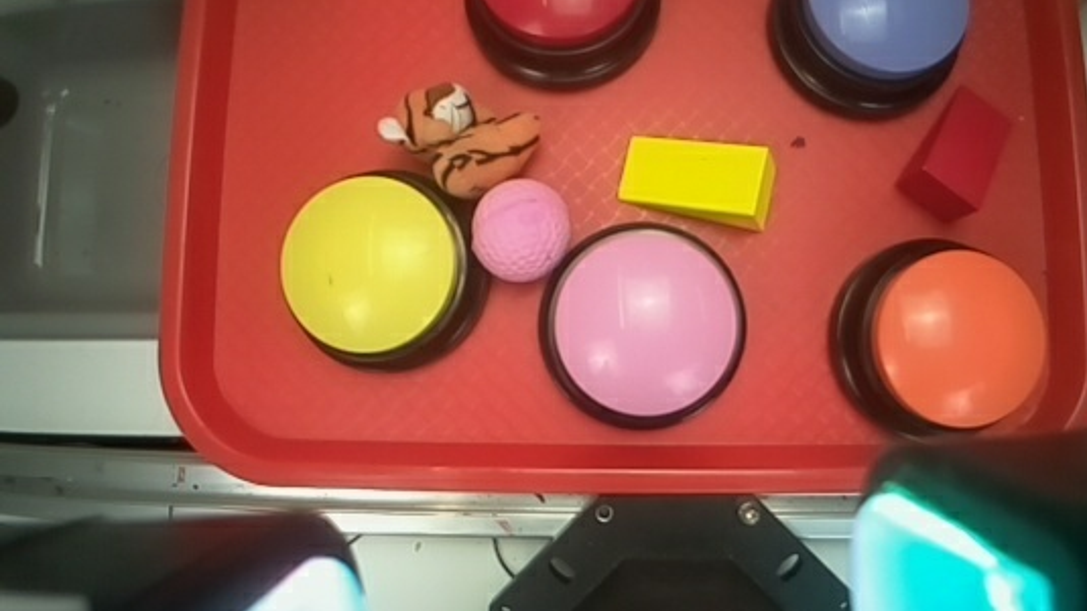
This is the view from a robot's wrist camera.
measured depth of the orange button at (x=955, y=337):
26.1 cm
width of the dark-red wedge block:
3.3 cm
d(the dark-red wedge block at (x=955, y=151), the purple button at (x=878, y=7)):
7.0 cm
